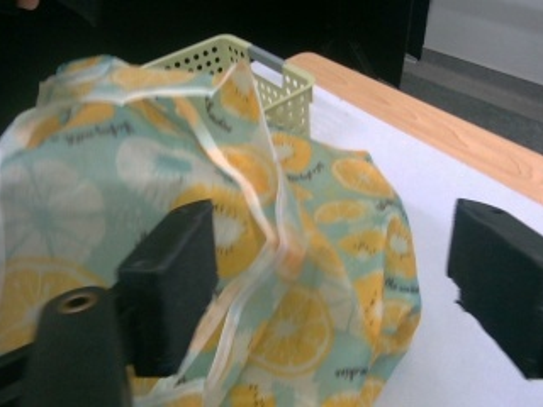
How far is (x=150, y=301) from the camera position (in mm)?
71

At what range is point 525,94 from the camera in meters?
1.47

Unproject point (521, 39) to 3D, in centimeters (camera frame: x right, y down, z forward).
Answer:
(100.0, -65.5, 138.9)

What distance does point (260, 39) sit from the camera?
1288 millimetres

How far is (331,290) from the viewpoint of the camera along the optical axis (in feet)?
0.63

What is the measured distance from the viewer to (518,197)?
35.6 centimetres

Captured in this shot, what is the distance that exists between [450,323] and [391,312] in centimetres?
10.2

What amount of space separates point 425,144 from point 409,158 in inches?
1.25

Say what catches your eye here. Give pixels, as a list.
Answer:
- thin handle strap (258, 211)

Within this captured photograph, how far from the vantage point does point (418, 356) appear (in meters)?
0.27

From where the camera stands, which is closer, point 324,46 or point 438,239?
point 438,239

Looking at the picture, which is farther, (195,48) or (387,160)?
(195,48)

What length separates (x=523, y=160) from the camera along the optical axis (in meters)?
0.42

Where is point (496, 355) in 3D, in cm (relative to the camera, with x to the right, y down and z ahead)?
(16.8, 11.4, 26.2)

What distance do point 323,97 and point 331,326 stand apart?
42.0 centimetres

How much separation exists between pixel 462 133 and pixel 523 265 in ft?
1.52

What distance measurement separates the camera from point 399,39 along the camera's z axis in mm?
1455

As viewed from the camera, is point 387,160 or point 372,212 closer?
point 372,212
